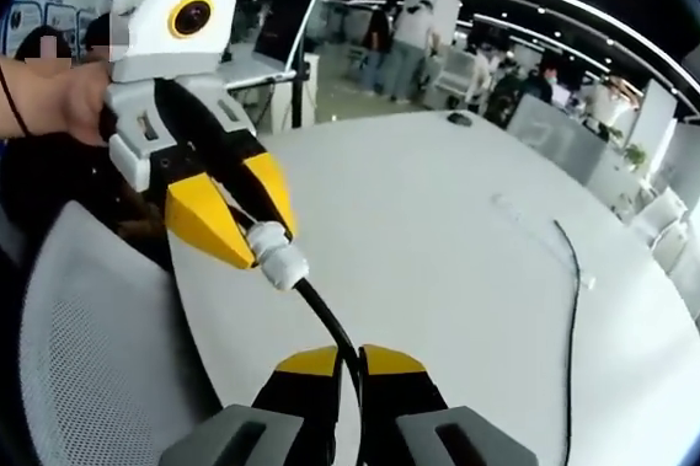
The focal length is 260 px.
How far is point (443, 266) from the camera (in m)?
0.35
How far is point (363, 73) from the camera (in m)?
3.64
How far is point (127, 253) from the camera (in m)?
0.25
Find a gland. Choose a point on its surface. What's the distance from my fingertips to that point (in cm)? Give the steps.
Where the fingertips would meet: at (348, 340), depth ~ 12.5 cm
Gland: at (277, 257), depth ~ 10.7 cm
Ahead = object depth - fingertip depth = 10.7 - 12.5 = -1.8 cm
Right of the fingertips ~ -3.1 cm
Down from the fingertips ~ -4.6 cm
Straight-line distance = sqrt(ahead**2 + right**2 + down**2) = sqrt((-1.8)**2 + (-3.1)**2 + (-4.6)**2) = 5.8 cm
